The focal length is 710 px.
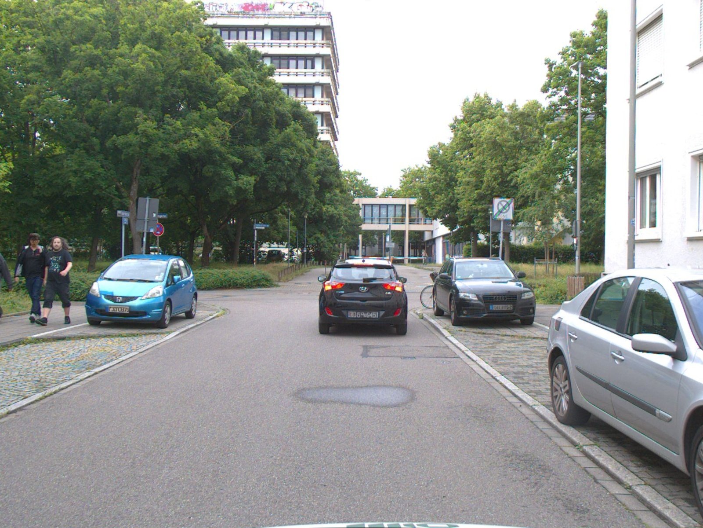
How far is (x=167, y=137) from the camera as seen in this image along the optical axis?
113 feet

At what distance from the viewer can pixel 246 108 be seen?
40.6m

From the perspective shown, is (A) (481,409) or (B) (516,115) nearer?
(A) (481,409)

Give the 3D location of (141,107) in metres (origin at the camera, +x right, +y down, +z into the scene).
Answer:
(-9.84, -6.99, 33.49)

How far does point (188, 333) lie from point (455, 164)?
42712 millimetres

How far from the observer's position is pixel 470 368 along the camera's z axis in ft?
32.4

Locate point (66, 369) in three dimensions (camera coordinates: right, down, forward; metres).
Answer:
(-4.10, 1.44, 10.28)

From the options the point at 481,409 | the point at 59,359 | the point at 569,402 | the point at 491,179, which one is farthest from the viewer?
the point at 491,179

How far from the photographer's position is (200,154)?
120ft

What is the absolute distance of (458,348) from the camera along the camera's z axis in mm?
12140

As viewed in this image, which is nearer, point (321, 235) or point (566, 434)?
point (566, 434)

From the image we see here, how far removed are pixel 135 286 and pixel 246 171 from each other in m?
23.2

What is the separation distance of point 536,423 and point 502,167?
153 ft

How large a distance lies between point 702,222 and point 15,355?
1232 centimetres

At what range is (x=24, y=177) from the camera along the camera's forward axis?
39.5 m

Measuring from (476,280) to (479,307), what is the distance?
114cm

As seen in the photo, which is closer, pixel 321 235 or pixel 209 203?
pixel 209 203

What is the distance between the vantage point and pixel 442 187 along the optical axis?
2399 inches

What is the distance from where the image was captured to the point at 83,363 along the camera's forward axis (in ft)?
35.9

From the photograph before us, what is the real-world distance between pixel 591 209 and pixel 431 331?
4027 cm

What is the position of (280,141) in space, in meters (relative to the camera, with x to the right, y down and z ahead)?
(-3.86, -6.27, 38.34)

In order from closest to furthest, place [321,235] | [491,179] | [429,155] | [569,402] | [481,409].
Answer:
[569,402] → [481,409] → [491,179] → [429,155] → [321,235]

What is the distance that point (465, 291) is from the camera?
49.5ft
